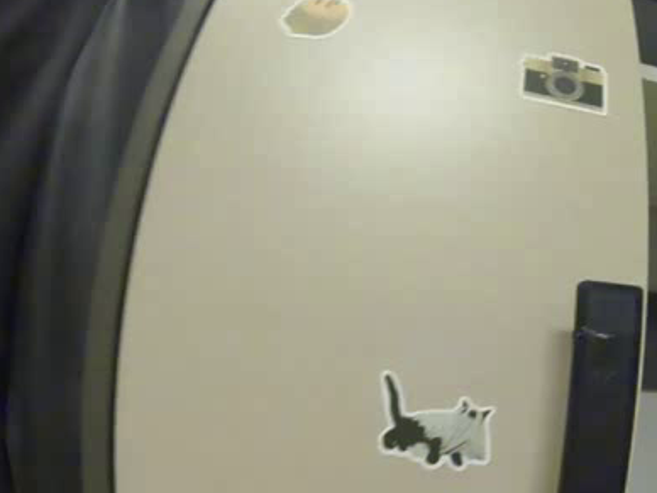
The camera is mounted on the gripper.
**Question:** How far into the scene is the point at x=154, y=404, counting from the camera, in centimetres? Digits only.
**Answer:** 22.2

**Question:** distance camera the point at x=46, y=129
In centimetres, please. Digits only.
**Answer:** 68.9

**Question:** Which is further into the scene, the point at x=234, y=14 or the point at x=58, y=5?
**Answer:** point at x=58, y=5

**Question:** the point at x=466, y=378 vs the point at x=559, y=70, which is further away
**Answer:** point at x=559, y=70

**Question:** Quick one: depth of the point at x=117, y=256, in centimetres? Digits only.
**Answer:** 23.9

